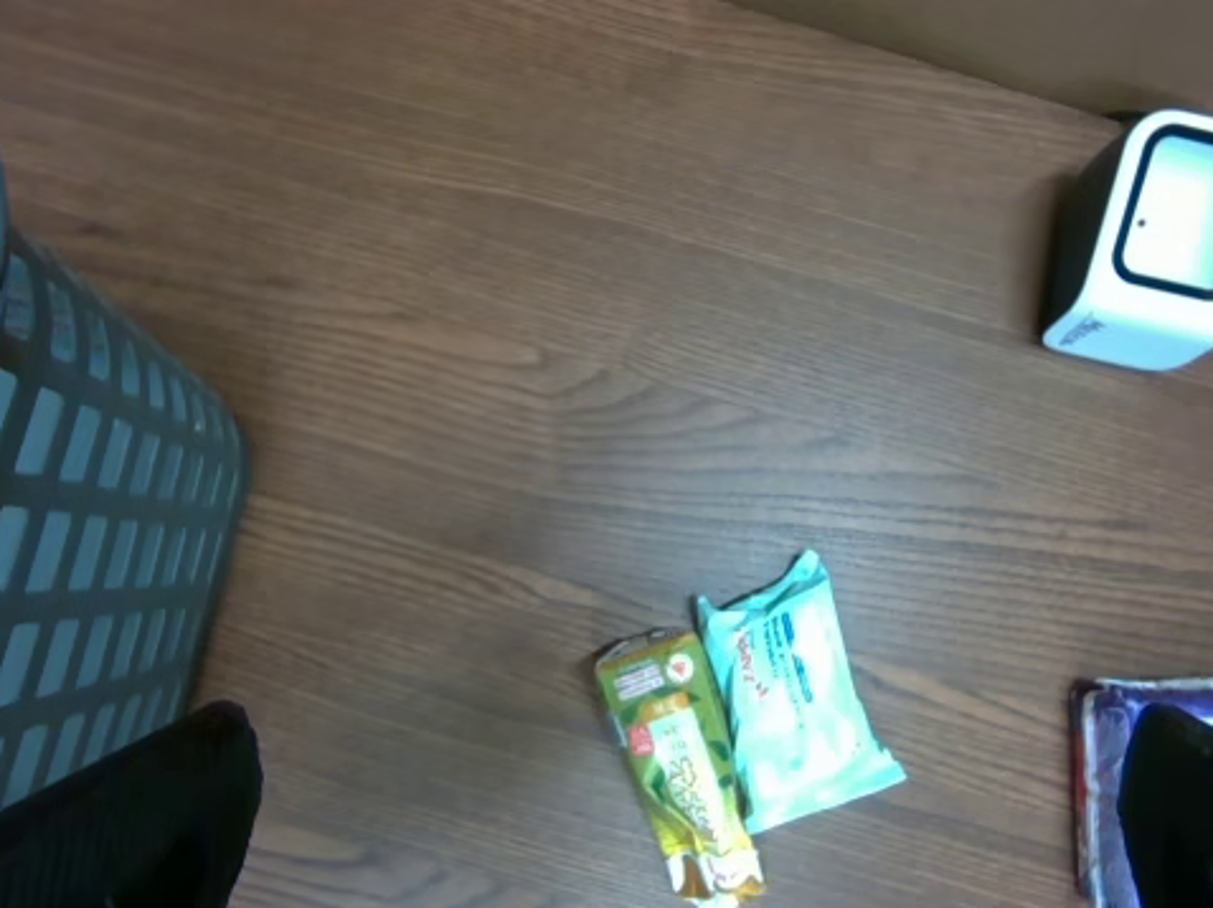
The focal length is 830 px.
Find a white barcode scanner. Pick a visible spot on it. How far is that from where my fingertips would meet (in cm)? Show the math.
Where the fingertips would meet: pixel (669, 751), depth ~ 9.5 cm
White barcode scanner: pixel (1171, 199), depth ~ 43.8 cm
Ahead = object depth - fingertip depth = 43.8 - 9.5 = 34.3 cm
Right of the fingertips ~ 26.6 cm
Down from the fingertips ~ -17.4 cm
Distance = sqrt(ahead**2 + right**2 + down**2) = sqrt(34.3**2 + 26.6**2 + (-17.4)**2) = 46.8 cm
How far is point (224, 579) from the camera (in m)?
0.44
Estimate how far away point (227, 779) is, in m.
0.09
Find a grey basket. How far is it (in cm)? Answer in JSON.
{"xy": [54, 460], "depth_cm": 25.3}
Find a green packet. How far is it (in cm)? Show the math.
Pixel: (653, 670)
Edges: (637, 788), (733, 756)
Size in pixels = sqrt((733 - 637)**2 + (788 - 756)**2) = 101 px
Physical size ~ 5.1 cm
Distance = focal length * physical size / size in pixels = 830 * 5.1 / 101 = 41.9 cm
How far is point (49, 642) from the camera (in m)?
0.27
